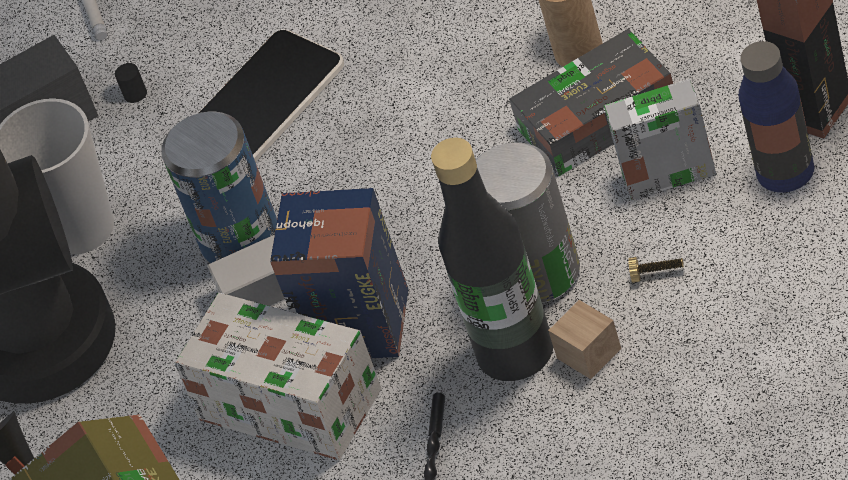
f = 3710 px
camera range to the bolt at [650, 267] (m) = 2.83
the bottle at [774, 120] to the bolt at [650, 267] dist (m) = 0.15
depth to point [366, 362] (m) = 2.79
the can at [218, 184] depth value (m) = 2.86
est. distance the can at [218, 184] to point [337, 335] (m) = 0.17
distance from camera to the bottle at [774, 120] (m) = 2.80
